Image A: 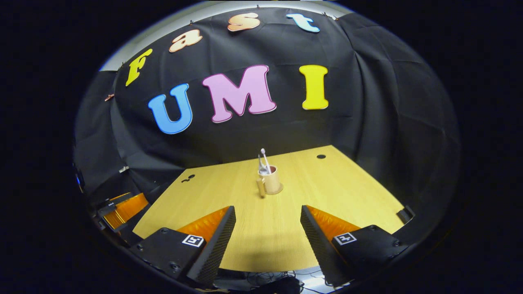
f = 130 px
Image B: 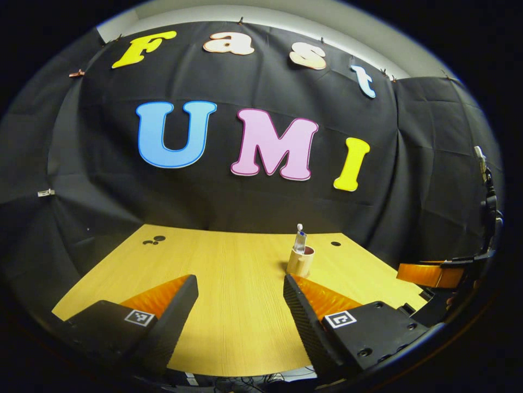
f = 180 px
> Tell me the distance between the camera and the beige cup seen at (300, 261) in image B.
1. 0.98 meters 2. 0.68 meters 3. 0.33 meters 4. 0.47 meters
4. 0.47 meters
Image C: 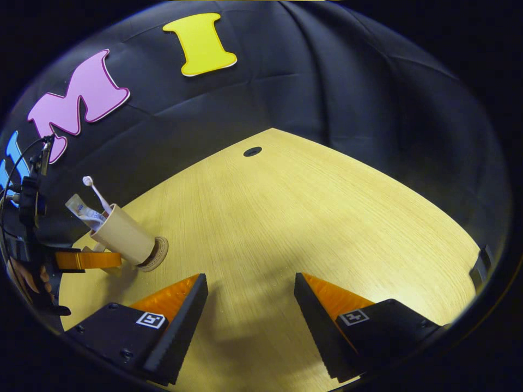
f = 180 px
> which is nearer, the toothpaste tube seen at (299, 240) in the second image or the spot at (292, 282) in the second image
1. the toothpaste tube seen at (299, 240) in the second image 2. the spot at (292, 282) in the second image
2. the spot at (292, 282) in the second image
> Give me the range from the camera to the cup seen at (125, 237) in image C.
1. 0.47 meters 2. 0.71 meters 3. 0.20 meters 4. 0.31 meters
3. 0.20 meters
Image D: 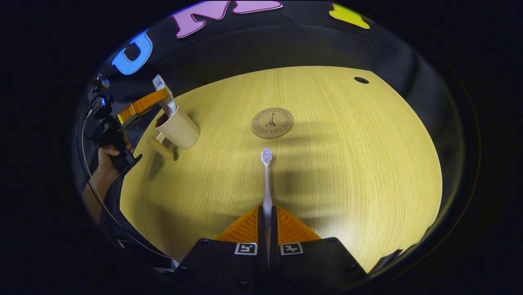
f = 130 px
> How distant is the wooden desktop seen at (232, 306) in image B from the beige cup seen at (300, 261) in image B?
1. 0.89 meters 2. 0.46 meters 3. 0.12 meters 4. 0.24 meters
4. 0.24 meters
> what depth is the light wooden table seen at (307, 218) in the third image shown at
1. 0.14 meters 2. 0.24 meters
2. 0.24 meters
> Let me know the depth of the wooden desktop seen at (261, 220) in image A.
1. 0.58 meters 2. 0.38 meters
2. 0.38 meters
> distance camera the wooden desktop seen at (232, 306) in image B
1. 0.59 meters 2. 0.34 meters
2. 0.34 meters
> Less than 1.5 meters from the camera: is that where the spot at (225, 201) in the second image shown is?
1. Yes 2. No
1. Yes
